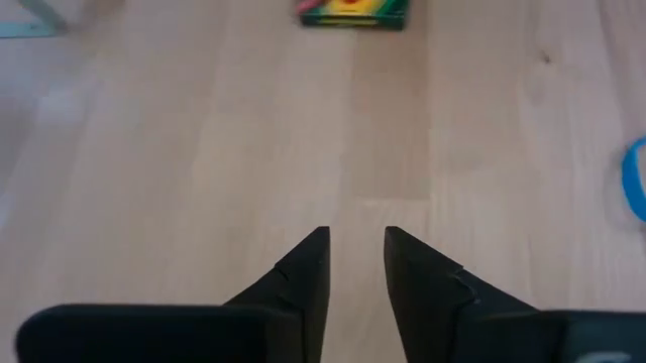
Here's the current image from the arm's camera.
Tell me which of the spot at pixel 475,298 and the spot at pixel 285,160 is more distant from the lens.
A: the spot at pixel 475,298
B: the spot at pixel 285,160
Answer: B
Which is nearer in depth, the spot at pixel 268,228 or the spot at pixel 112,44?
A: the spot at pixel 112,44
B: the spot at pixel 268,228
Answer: B
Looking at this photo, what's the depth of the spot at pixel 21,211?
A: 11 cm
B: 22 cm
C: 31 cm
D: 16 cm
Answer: B
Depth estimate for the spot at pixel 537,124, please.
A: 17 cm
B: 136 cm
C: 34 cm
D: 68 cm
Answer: A
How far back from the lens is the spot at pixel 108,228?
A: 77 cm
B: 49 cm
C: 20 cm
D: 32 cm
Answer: C
